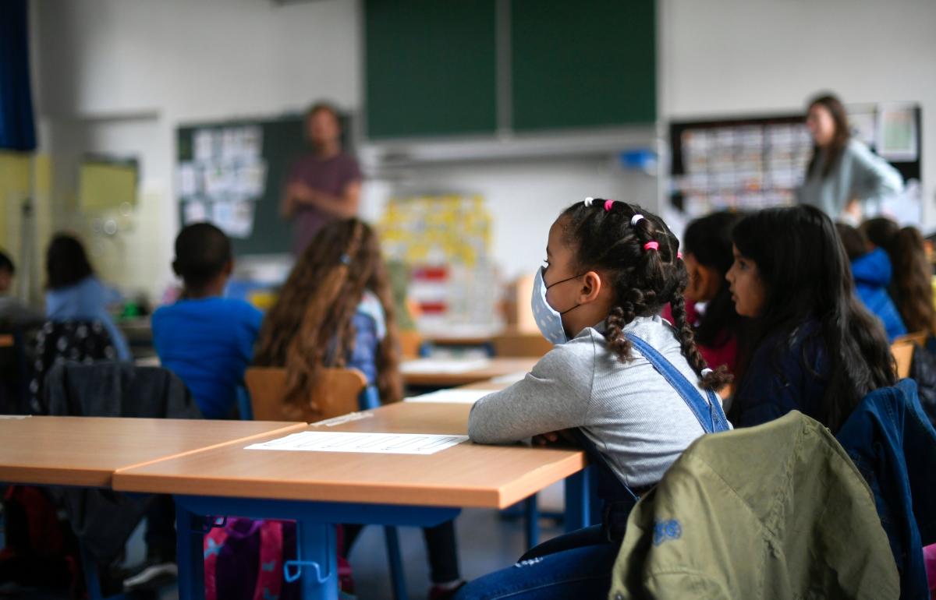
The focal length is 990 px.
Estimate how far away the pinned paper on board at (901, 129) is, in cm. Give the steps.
Endpoints: (898, 103), (898, 161)
Physical size ≈ 32.5 cm
Size in the image = 161 - 103 = 58 px
Depth = focal length * physical size / size in the image = 990 * 32.5 / 58 = 554.7 cm
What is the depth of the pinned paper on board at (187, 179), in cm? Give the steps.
Endpoints: (188, 162), (187, 196)
Physical size ≈ 24.4 cm
Size in the image = sqrt((188 - 187)^2 + (196 - 162)^2) = 34 px
Depth = focal length * physical size / size in the image = 990 * 24.4 / 34 = 710.5 cm
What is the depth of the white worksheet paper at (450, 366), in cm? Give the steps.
Endpoints: (400, 369), (489, 363)
Physical size ≈ 30.1 cm
Size in the image = sqrt((489 - 400)^2 + (369 - 363)^2) = 89 px
Depth = focal length * physical size / size in the image = 990 * 30.1 / 89 = 334.8 cm
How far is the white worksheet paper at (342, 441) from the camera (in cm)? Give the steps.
Endpoints: (266, 441), (456, 445)
Physical size ≈ 29.7 cm
Size in the image = sqrt((456 - 266)^2 + (445 - 441)^2) = 190 px
Depth = focal length * physical size / size in the image = 990 * 29.7 / 190 = 154.8 cm
